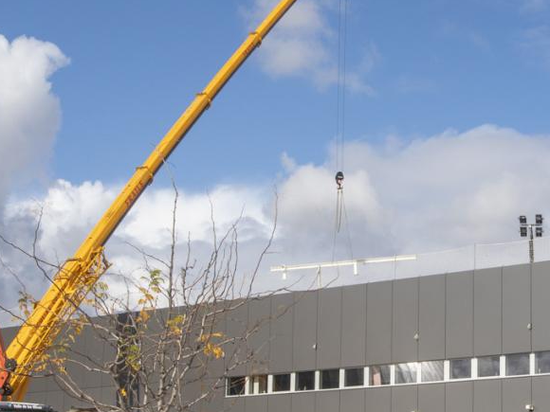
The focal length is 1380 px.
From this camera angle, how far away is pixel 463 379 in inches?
1466

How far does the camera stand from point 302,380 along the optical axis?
133 ft

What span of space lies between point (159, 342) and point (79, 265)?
1822 cm

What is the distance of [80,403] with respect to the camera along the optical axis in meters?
45.1

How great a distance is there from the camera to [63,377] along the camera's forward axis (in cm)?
2110

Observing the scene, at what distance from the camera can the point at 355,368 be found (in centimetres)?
3939

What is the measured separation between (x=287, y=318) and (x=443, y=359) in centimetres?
529

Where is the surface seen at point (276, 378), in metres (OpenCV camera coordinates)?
(0.06, 5.10, 41.13)

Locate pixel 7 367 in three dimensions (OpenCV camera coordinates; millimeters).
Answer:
(-6397, 3913, 34322)

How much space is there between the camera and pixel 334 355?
39.8 m

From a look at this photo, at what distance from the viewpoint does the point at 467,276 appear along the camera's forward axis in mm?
37643

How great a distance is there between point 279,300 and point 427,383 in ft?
17.9

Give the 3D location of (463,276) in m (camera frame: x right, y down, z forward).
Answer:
(5.16, 1.94, 37.75)

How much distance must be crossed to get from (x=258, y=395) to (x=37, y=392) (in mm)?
8968

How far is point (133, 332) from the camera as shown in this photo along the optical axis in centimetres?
2289

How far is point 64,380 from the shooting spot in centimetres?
1932
